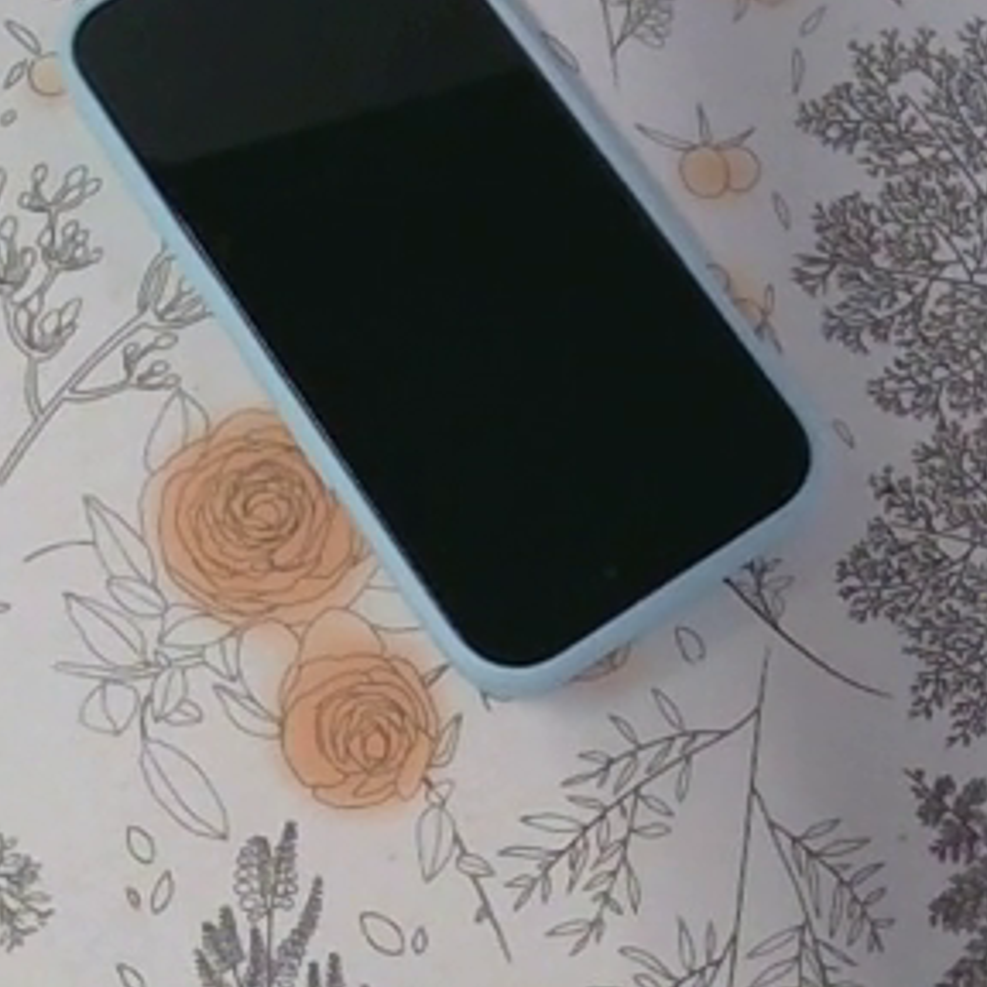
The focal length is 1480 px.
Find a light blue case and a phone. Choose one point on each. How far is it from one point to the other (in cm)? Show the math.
Light blue case: at (690, 584), depth ≈ 24.6 cm
Phone: at (430, 241), depth ≈ 25.7 cm
Difference across the image ≈ 7.5 cm
Depth difference = 25.7 − 24.6 = 1.1 cm
Straight-line distance = √(difference across the image² + depth difference²) = √(7.5² + 1.1²) = 7.6 cm
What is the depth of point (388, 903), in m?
0.241
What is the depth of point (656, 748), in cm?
25.0
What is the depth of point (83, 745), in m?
0.244
